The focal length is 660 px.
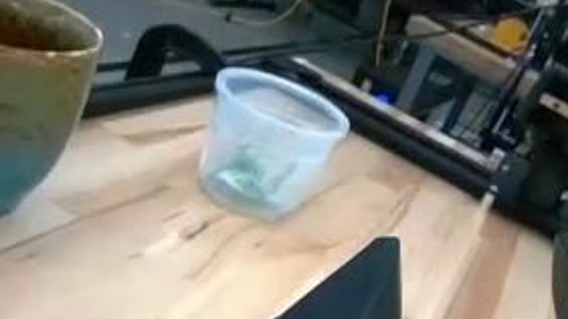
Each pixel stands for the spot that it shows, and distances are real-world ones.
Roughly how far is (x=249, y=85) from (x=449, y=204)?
0.916 ft

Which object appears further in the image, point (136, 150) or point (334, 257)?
point (136, 150)

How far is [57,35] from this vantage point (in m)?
0.417

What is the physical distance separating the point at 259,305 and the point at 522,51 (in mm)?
1957

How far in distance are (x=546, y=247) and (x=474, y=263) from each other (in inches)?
6.22

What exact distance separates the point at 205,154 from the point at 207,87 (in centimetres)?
19.2

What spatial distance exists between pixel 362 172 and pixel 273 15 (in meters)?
4.220

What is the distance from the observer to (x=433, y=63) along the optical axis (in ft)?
6.986

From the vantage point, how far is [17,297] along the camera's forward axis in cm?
35.9

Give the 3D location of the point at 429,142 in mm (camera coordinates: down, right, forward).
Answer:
(-22, 184, 808)

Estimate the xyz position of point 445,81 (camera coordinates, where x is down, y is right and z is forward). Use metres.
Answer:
(-0.278, 0.576, 2.273)

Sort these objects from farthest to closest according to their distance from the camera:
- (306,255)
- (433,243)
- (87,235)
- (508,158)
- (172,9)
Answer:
(172,9)
(508,158)
(433,243)
(306,255)
(87,235)

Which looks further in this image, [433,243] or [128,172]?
[433,243]

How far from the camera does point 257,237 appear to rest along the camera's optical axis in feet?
1.611

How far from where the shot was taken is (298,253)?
491 millimetres

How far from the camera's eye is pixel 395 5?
3.902 m

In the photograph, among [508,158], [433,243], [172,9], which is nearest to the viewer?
[433,243]

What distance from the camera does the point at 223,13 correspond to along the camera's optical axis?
441.1 cm

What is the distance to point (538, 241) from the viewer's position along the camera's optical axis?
0.693 meters

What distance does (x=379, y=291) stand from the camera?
3.24 inches

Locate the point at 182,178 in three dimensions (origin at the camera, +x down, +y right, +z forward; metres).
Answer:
(0.014, -0.074, 0.530)

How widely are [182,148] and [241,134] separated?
10.2cm

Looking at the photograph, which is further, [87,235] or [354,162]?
[354,162]
